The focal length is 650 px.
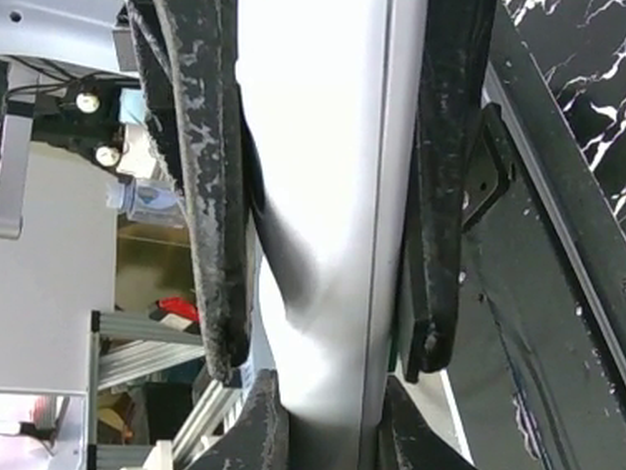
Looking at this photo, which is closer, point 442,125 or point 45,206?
point 442,125

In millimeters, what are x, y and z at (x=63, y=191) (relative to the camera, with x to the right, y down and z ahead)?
(-961, -161, 2592)

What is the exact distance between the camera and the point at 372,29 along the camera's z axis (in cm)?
7.8

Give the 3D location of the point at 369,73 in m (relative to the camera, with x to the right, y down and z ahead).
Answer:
(0.007, -0.019, 0.080)

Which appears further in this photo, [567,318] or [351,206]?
[567,318]

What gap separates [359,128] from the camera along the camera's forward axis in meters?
0.082

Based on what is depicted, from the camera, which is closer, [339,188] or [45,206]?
[339,188]

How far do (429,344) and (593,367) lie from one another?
0.301m

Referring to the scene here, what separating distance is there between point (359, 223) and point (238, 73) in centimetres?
2.5

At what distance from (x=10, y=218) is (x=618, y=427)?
69.3 cm

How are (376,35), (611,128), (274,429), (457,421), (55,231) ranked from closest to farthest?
(376,35), (274,429), (611,128), (457,421), (55,231)

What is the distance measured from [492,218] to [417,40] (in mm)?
377

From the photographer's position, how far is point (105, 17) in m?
0.383

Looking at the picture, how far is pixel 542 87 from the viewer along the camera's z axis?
42.5 cm

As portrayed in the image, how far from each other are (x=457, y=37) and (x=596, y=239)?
310mm

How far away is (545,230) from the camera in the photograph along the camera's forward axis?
15.57 inches

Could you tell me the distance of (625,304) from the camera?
1.105 ft

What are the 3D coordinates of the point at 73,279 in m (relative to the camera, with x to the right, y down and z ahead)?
(-0.875, 0.168, 2.427)

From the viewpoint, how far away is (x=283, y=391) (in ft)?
0.375

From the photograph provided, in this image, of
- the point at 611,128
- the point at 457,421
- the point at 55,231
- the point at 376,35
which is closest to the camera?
the point at 376,35

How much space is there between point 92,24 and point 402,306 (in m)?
0.348

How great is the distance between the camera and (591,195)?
372 mm

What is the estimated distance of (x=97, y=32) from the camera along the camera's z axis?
386mm
